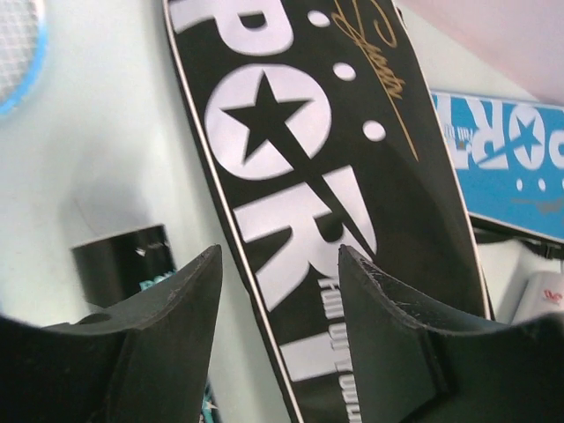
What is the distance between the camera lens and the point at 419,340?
6.3 centimetres

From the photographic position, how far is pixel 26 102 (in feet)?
0.872

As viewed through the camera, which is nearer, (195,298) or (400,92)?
(195,298)

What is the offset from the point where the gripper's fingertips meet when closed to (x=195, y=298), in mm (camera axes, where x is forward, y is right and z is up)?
(-45, -26, -8)

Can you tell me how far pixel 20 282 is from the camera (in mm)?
253

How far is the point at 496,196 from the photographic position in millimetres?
488

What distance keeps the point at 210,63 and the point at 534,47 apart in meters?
0.494

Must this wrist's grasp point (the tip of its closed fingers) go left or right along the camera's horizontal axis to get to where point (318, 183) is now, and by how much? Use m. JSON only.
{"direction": "right", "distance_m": 0.028}

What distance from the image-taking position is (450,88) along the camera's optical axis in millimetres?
490

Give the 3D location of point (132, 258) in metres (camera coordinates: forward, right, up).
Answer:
(0.230, -0.102, -0.030)

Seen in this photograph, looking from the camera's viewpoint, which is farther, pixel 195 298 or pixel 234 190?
pixel 234 190

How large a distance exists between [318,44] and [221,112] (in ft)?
0.337

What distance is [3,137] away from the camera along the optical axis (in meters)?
0.257

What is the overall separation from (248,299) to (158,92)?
0.682 ft

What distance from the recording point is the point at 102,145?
0.286m

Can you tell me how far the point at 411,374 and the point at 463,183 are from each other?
1.497 feet

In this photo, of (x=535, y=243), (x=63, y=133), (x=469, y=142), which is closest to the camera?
(x=63, y=133)

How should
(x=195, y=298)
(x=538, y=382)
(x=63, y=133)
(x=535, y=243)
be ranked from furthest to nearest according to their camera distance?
(x=535, y=243) → (x=63, y=133) → (x=195, y=298) → (x=538, y=382)

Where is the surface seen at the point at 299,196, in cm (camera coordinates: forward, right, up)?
(27.0, 1.1, 1.4)

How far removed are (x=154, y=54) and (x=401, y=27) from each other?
235mm

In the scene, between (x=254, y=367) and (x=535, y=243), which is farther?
(x=535, y=243)

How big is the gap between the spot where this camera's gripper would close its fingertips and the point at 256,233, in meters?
0.131

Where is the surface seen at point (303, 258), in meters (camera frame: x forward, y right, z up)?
(0.273, 0.015, -0.035)

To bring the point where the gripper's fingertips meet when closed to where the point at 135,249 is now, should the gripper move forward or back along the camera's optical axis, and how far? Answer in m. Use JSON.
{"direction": "forward", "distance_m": 0.082}

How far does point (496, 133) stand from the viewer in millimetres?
505

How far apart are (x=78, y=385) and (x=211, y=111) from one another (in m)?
0.252

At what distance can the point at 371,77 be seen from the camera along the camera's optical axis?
285 mm
